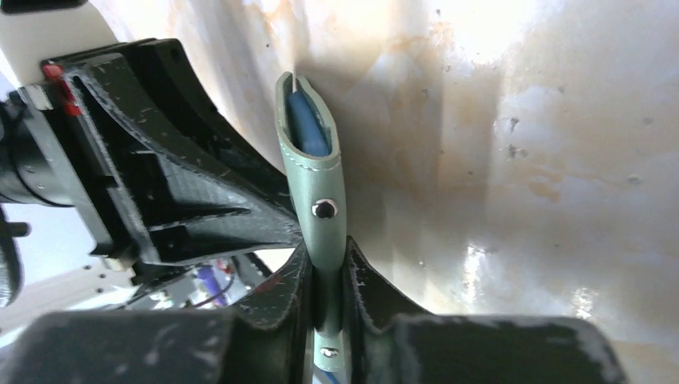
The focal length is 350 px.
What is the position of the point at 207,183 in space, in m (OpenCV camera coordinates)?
(-0.059, -0.005, 0.154)

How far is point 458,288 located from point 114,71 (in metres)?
0.16

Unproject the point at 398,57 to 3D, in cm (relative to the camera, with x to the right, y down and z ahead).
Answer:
(1.7, -4.0, 10.1)

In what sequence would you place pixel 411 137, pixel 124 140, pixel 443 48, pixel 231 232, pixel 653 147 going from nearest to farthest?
1. pixel 653 147
2. pixel 443 48
3. pixel 411 137
4. pixel 124 140
5. pixel 231 232

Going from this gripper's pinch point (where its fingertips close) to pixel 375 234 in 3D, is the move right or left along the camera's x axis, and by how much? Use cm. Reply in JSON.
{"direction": "right", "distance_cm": 2.1}

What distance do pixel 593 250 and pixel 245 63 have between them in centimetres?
17.6

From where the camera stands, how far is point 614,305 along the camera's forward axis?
83mm

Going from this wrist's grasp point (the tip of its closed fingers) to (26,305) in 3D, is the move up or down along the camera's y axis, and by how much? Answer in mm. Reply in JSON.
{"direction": "down", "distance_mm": 108}

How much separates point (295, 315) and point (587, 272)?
72 millimetres

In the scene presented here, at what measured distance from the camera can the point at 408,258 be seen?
146 mm

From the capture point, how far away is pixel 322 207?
100 millimetres

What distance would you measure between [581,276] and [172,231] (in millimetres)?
168

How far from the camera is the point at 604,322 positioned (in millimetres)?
87

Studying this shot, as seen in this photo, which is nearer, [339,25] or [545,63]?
[545,63]

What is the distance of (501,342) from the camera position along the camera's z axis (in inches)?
1.24

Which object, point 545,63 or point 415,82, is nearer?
point 545,63

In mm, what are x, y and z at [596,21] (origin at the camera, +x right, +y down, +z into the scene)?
(46, -31, 61)

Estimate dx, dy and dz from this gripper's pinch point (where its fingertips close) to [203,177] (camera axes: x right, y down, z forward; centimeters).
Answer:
(-5.5, -2.8, 0.1)

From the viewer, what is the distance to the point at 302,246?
0.12m

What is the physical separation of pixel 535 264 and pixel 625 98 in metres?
0.05

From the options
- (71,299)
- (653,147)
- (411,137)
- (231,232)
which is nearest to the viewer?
(653,147)

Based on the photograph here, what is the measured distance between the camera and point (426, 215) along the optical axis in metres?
0.12

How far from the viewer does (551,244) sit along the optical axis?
89 millimetres

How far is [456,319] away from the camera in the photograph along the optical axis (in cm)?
3.3

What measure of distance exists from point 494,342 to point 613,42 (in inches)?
2.37

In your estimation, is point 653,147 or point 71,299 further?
point 71,299

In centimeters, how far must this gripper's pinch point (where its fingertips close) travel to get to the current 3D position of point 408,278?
3.9
